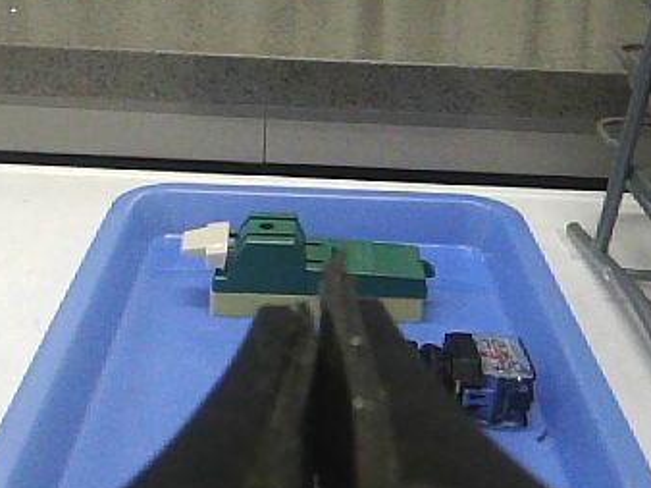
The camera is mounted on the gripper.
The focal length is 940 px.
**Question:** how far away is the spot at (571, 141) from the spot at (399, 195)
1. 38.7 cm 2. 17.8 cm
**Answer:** 2. 17.8 cm

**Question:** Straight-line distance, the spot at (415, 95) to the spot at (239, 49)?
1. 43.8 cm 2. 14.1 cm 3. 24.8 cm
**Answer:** 2. 14.1 cm

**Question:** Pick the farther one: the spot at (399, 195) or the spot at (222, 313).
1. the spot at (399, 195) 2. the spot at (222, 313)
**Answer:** 1. the spot at (399, 195)

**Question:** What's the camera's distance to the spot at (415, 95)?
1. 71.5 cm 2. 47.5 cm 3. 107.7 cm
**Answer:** 1. 71.5 cm

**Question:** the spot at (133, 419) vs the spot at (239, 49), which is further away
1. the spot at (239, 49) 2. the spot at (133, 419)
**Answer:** 1. the spot at (239, 49)

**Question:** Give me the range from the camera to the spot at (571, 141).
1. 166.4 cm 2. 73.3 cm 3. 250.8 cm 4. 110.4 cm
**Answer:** 2. 73.3 cm

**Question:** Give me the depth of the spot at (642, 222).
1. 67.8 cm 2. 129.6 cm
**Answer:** 1. 67.8 cm

